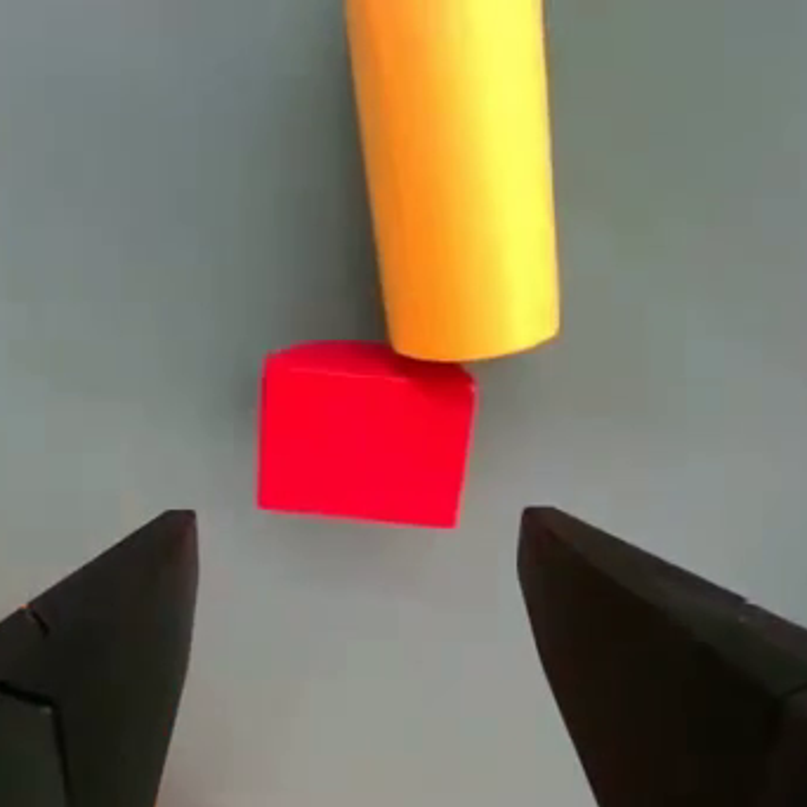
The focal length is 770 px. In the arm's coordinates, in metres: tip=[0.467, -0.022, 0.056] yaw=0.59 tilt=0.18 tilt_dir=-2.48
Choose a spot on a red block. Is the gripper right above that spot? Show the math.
Red block: at (369, 411)
Where the gripper would land: (396, 453)
Gap right in the image ≈ -0.005 m
Gap up in the image ≈ 0.008 m
Image right, in the arm's axes = (cos(yaw), sin(yaw)) = (cos(0.59), sin(0.59)) = (0.831, 0.556)
Image up, in the arm's axes = (-sin(yaw), cos(yaw)) = (-0.556, 0.831)
Move = gap right × image right + gap up × image up = -0.005 × (0.831, 0.556) + 0.008 × (-0.556, 0.831) = (-0.009, 0.004) m
New position = tip + move = (0.467, -0.022) + (-0.009, 0.004) = (0.458, -0.018) m
Distance to move = √((-0.009)² + 0.004²) = 0.010 m
Lined up (within 0.02 m)? 0.010 < 0.02, so yes
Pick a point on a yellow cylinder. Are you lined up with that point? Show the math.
Yellow cylinder: at (447, 55)
Where the gripper would land: (396, 453)
Gap right in the image ≈ 0.005 m
Gap up in the image ≈ 0.067 m
Image right, in the arm's axes = (cos(yaw), sin(yaw)) = (cos(0.59), sin(0.59)) = (0.831, 0.556)
Image up, in the arm's axes = (-sin(yaw), cos(yaw)) = (-0.556, 0.831)
Move = gap right × image right + gap up × image up = 0.005 × (0.831, 0.556) + 0.067 × (-0.556, 0.831) = (-0.033, 0.058) m
New position = tip + move = (0.467, -0.022) + (-0.033, 0.058) = (0.434, 0.036) m
Distance to move = √((-0.033)² + 0.058²) = 0.067 m
Lined up (within 0.02 m)? 0.067 ≥ 0.02, so no
